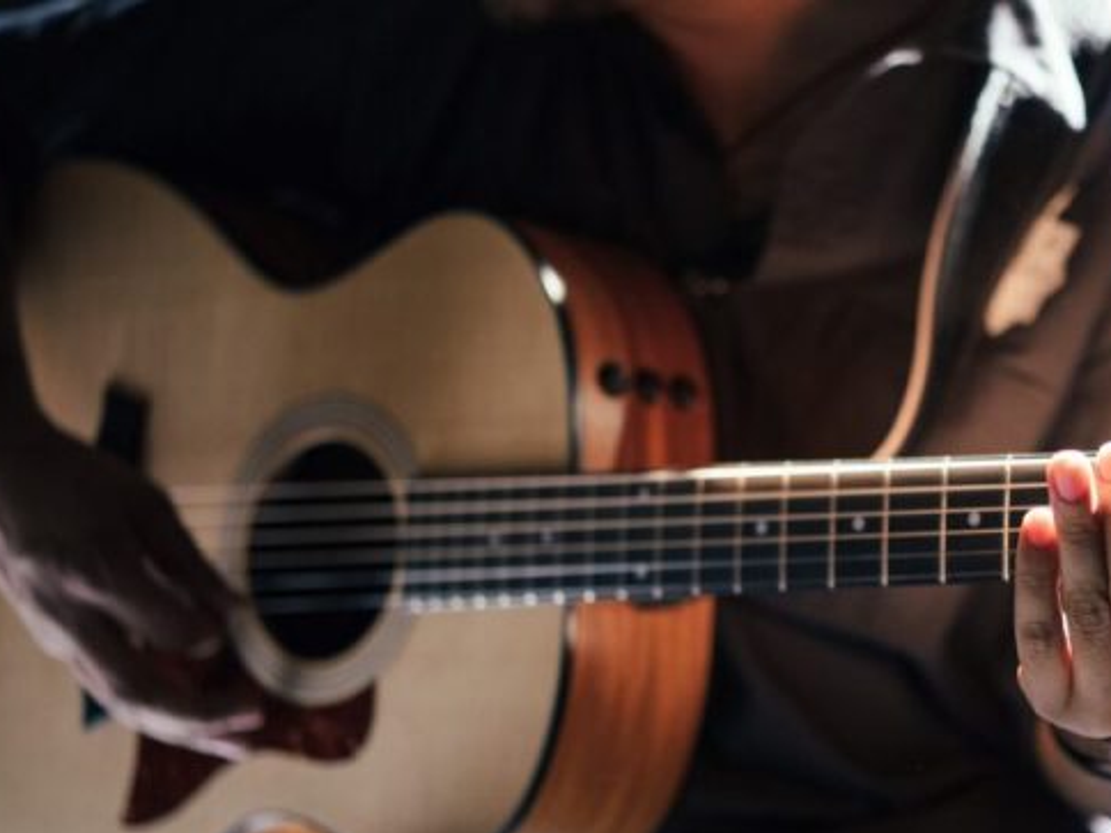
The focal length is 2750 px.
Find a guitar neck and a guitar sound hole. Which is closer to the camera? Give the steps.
Guitar neck: at (816, 528), depth ≈ 110.8 cm
Guitar sound hole: at (322, 551), depth ≈ 124.6 cm
Comparison: 110.8 < 124.6
Closer: guitar neck
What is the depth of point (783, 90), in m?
1.31
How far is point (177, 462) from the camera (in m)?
1.31
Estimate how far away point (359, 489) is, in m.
1.25
